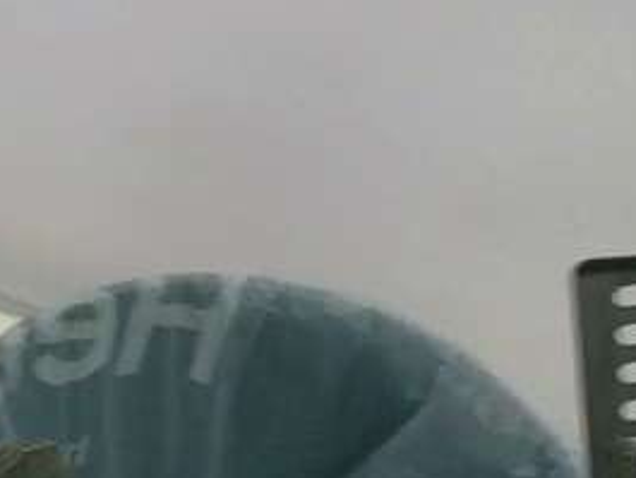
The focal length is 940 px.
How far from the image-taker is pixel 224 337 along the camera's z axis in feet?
1.268

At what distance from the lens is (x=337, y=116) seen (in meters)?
0.626

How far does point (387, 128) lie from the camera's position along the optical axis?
2.046 ft

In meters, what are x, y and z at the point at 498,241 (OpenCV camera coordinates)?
(0.124, 0.003, 0.651)

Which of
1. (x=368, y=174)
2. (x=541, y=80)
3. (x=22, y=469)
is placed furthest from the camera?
(x=368, y=174)

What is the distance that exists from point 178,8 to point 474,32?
184 millimetres

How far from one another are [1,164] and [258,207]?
7.53 inches

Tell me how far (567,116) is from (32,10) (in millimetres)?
349

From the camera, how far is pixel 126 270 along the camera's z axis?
0.721 metres

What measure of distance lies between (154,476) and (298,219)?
0.990 ft

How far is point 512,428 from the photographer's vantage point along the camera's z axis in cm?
36.6

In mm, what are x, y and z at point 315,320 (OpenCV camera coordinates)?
(-1, 34, 391)

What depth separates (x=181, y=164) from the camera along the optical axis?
66.5 cm

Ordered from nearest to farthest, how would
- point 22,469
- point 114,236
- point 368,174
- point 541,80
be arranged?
point 22,469 → point 541,80 → point 368,174 → point 114,236

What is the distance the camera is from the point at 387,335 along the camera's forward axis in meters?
0.390

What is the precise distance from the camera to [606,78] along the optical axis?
22.90 inches

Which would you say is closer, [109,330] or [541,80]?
[109,330]

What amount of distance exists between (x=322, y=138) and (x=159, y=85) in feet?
0.372

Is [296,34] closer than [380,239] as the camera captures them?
Yes

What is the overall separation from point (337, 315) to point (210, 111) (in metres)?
0.287

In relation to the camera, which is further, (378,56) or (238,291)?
(378,56)

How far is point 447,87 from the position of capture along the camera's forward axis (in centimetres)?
60.3

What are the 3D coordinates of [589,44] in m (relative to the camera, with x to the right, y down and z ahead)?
(0.161, -0.114, 0.574)
